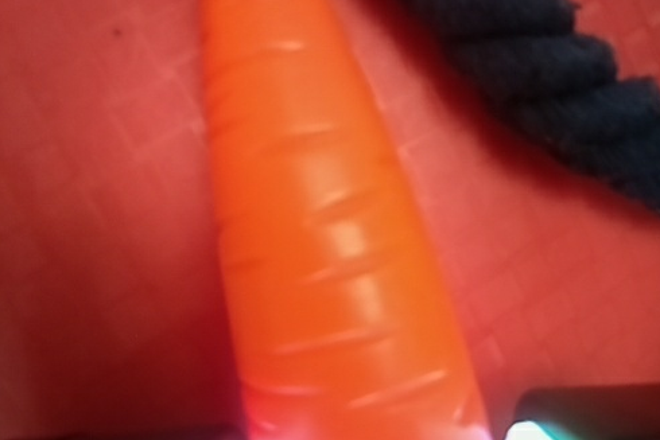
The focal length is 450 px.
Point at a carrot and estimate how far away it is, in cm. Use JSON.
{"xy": [368, 417], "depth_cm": 4.6}
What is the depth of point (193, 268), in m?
0.062
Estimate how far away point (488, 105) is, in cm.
6.8
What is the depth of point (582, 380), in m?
0.084
